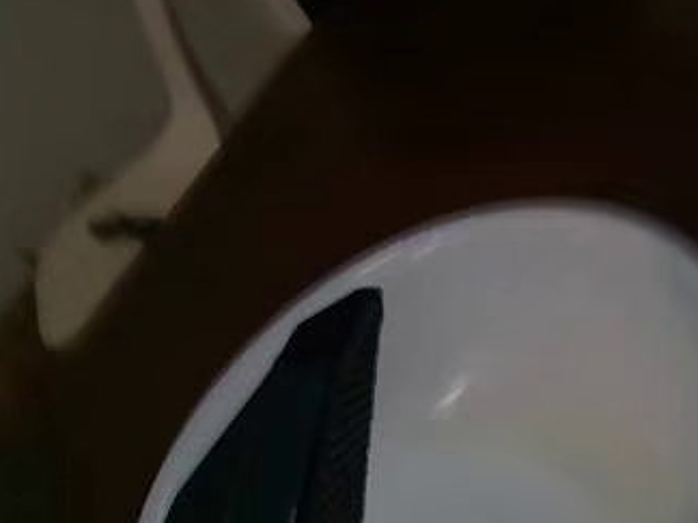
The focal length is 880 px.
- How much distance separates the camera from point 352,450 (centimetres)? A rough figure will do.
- About 9 centimetres.
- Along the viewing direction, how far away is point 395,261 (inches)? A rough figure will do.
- Looks like 10 inches.
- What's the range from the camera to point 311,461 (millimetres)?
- 77 millimetres or so.
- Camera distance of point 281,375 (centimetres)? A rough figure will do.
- Looks like 9 centimetres.
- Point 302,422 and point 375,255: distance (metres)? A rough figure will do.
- About 0.19 metres, straight-line.
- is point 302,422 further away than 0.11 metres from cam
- nope
